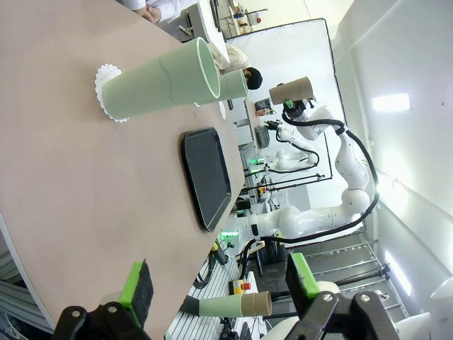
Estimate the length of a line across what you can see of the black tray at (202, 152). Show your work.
True size ~ 27.6 cm
Opposite edges: (196, 130), (218, 221)
Size in pixels = sqrt((218 - 196)**2 + (221 - 130)**2) = 94 px
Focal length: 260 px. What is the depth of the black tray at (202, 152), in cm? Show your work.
Depth = focal length * true size / size in pixels = 260 * 27.6 / 94 = 76.3 cm
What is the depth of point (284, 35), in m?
3.221
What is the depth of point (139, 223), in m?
0.376
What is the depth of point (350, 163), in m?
0.962
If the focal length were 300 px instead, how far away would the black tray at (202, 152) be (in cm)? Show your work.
Depth = focal length * true size / size in pixels = 300 * 27.6 / 94 = 88.1 cm
